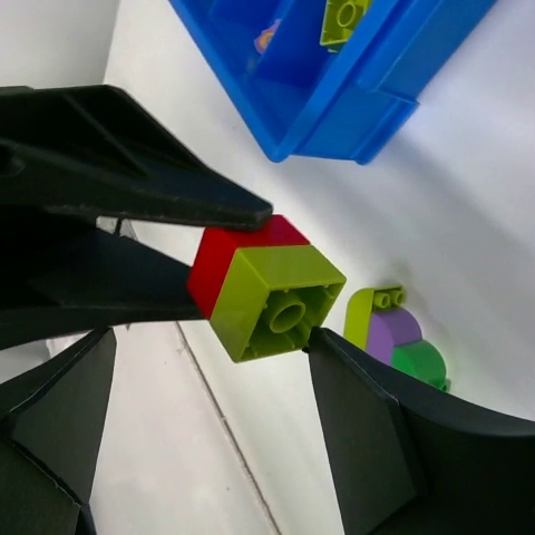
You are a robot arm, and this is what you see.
If a lamp at the camera lit two equally pale objects, which would get more light, the yellow-green lego seen at (280, 292) or the purple brick seen at (394, 328)? the yellow-green lego
If the arm adds an item to the right end of the row formed by the yellow-green lego seen at (280, 292) and the purple brick seen at (394, 328), which one does it go next to, the purple brick seen at (394, 328) or the yellow-green lego seen at (280, 292)? the purple brick
If x were measured leftward from the right edge, which of the blue tray seen at (398, 44) and the image centre would have the higher x, the object or the centre? the centre
Suppose we store range-from-camera for the purple brick seen at (394, 328) and the yellow-green lego seen at (280, 292). Which gets the minimum of the two ranges, the yellow-green lego seen at (280, 292) or the purple brick seen at (394, 328)? the yellow-green lego
